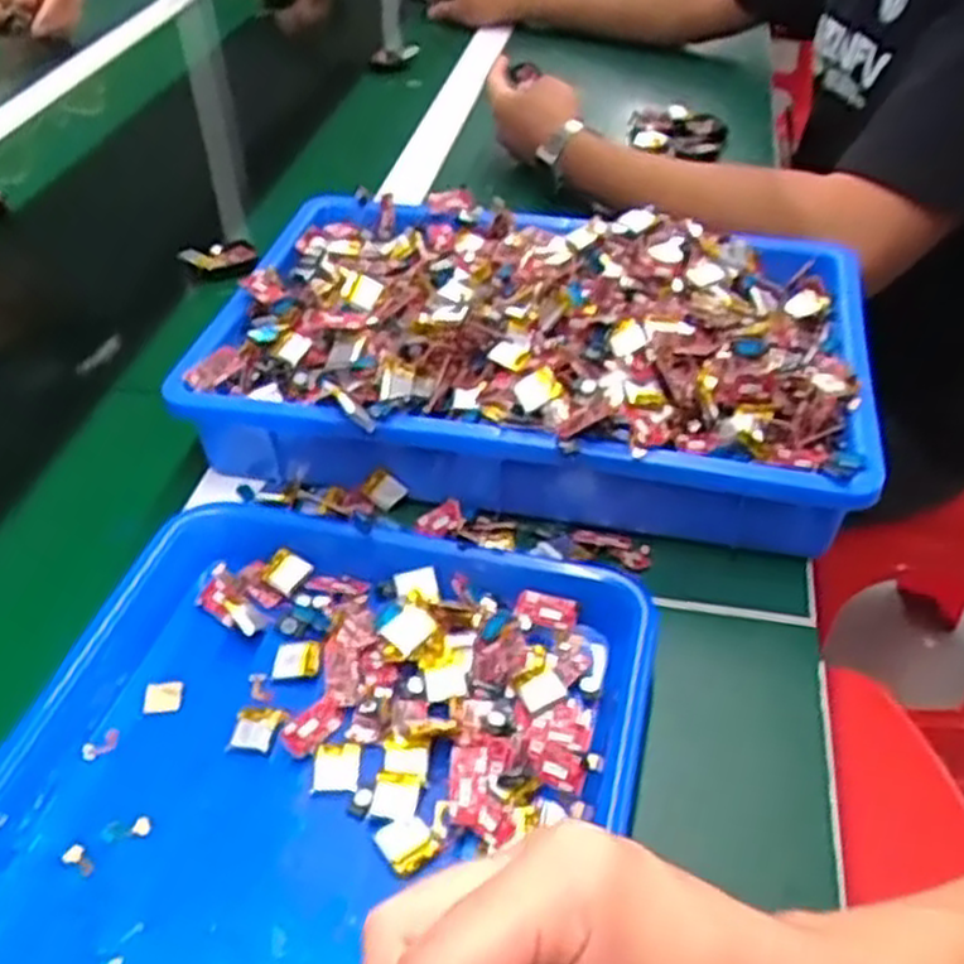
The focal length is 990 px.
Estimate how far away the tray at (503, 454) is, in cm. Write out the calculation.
Endpoints: (166, 377), (885, 477)
True span ≈ 43.8 cm
Apparent span = √((885 - 166)² + (477 - 377)²) = 726 px
Distance = focal length × true span / apparent span = 990 × 43.8 / 726 = 59.7 cm
